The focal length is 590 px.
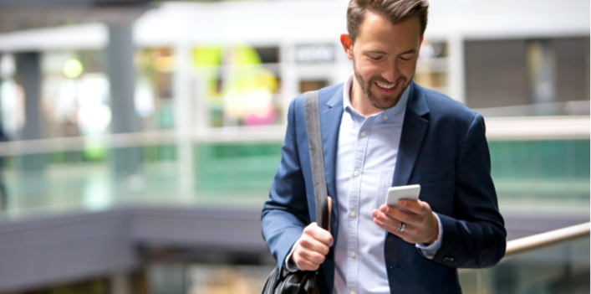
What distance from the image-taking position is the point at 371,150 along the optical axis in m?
1.60

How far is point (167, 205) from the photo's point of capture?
30.5ft

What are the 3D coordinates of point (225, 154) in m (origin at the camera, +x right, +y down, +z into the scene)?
(-1.08, 0.12, 9.06)

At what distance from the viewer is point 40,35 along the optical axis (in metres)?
17.6

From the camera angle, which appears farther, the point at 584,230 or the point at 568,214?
the point at 568,214

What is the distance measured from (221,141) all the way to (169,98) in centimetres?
838

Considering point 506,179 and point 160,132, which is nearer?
point 506,179

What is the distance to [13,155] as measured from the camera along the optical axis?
10609 millimetres

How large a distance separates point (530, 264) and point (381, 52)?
102 inches

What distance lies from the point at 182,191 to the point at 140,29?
314 inches

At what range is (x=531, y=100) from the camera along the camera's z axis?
17656 mm

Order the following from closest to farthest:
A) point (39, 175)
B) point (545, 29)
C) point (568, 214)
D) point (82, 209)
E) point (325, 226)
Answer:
point (325, 226) < point (568, 214) < point (82, 209) < point (39, 175) < point (545, 29)

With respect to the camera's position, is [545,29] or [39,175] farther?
[545,29]

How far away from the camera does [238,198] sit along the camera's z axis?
8945 mm

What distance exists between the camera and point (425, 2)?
58.9 inches

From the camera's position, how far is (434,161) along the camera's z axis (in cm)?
153

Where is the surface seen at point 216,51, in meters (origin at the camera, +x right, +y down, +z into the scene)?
(-2.09, -2.51, 15.52)

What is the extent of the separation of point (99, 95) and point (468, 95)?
37.5 ft

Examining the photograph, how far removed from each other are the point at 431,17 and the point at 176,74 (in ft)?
21.9

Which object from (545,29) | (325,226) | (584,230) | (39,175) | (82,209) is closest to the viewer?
(325,226)

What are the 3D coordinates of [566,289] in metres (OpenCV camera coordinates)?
(1.78, 0.93, 3.87)

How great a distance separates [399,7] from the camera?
4.71 feet

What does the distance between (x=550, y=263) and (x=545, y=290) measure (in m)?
0.18
